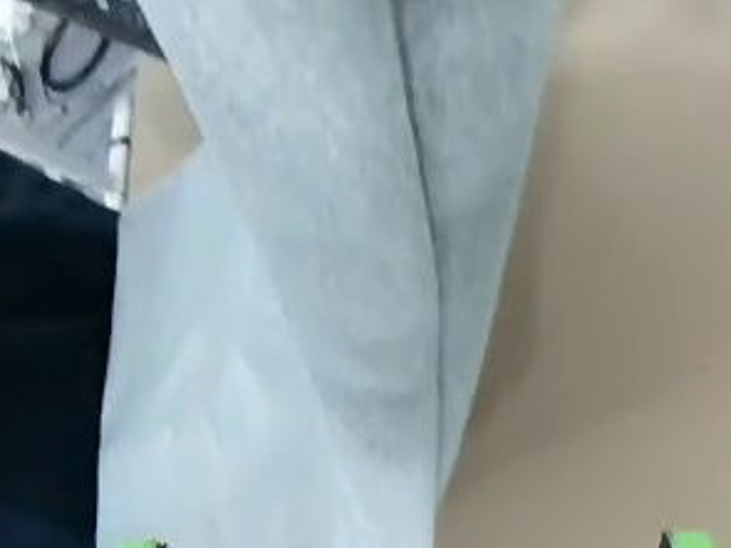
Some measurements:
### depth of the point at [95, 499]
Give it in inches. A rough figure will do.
24 inches

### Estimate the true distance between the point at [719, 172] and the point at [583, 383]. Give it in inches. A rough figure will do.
5 inches

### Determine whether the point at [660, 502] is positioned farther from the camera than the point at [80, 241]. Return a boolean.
false

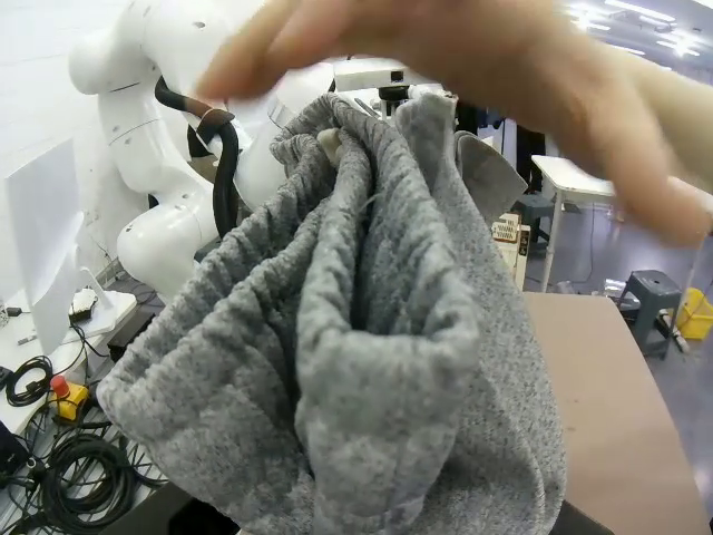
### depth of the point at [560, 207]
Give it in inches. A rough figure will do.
67 inches

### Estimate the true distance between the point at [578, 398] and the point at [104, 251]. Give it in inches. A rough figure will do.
130 inches

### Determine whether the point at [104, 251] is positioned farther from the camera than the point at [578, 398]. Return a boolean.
true

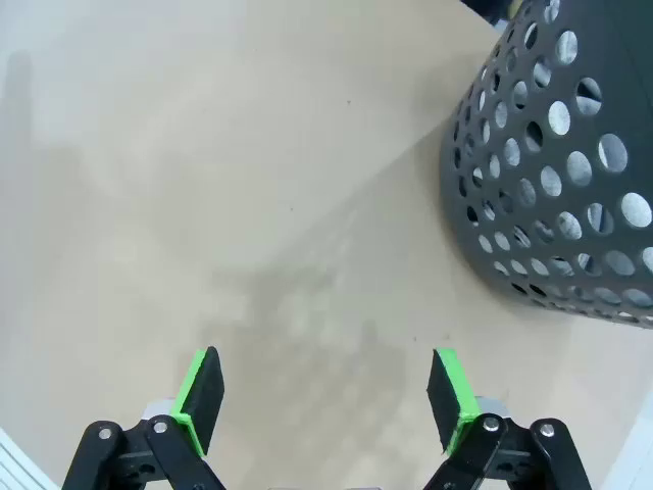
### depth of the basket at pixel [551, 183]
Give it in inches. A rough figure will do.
6 inches

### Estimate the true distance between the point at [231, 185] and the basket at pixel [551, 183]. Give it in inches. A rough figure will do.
8 inches

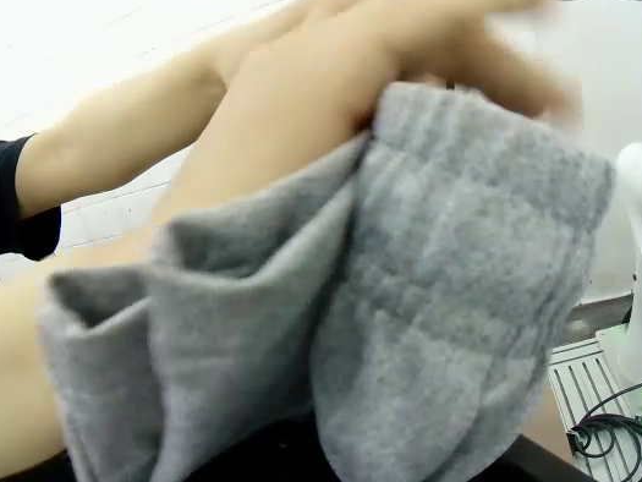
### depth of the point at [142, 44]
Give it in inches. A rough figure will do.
61 inches

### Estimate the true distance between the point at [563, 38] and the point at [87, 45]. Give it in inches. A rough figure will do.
74 inches

